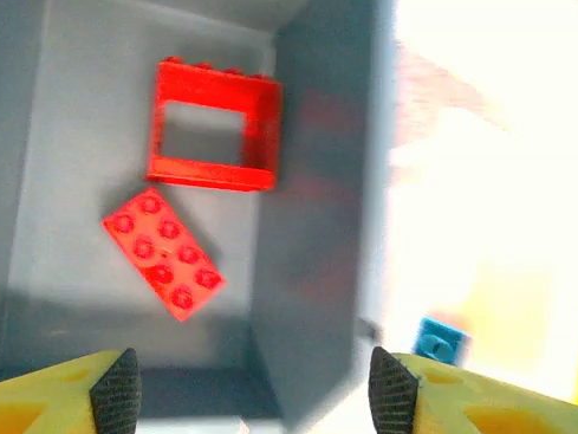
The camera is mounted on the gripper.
Input: Which of the flat red lego seen at (163,252) or the red frame-shaped lego seen at (213,124) survives longer if the picture is cropped upward from its bottom?
A. the red frame-shaped lego
B. the flat red lego
Output: A
Input: Turn the image a quarter turn anticlockwise: which of the red frame-shaped lego seen at (213,124) or the flat red lego seen at (163,252) is then nearer the right-hand edge?
A. the red frame-shaped lego
B. the flat red lego
Output: B
